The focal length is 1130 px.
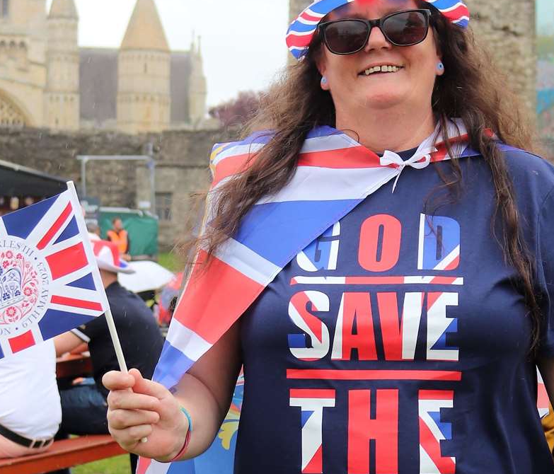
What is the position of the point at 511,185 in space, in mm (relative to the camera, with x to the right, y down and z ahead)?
(375, -82, 1784)

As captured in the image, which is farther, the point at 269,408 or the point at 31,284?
the point at 31,284

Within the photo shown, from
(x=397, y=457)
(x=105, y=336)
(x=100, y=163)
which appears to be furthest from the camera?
(x=100, y=163)

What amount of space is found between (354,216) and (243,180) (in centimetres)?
24

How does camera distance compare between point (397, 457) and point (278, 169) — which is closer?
point (397, 457)

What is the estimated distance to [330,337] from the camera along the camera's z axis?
168cm

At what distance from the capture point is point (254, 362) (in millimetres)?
1759

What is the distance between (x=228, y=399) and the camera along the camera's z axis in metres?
1.94

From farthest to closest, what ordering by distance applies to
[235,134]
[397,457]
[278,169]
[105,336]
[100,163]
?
[100,163] > [105,336] > [235,134] > [278,169] > [397,457]

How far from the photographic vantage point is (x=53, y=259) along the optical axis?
2.05 m

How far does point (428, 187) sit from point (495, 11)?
26719 millimetres

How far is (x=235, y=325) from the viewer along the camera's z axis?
184 centimetres

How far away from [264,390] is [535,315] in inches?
17.3

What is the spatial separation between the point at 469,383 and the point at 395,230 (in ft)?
0.88

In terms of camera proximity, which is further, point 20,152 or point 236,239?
point 20,152

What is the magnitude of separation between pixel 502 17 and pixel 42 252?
2665 cm

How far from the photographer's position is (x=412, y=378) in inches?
64.9

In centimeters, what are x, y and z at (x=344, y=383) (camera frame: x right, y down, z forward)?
(10, 22, 167)

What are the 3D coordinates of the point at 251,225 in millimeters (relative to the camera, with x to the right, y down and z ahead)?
(-42, -19, 1868)

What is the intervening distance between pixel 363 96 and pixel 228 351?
0.48 m

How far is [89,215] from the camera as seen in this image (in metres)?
20.4

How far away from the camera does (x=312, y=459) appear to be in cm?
168

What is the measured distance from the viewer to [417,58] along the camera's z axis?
1.90 metres
